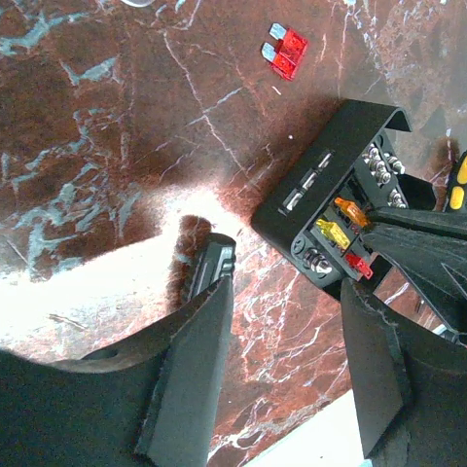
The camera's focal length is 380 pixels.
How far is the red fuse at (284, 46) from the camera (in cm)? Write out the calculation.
Physical size ≈ 1.8 cm
Opposite edges: (274, 70), (292, 30)
Size in the image = √((292 − 274)² + (70 − 30)²) = 44 px
Depth = focal length × physical size / size in the image = 380 × 1.8 / 44 = 15.5 cm
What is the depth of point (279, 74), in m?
0.17
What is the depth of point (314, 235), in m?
0.18
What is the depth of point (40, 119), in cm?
11.9
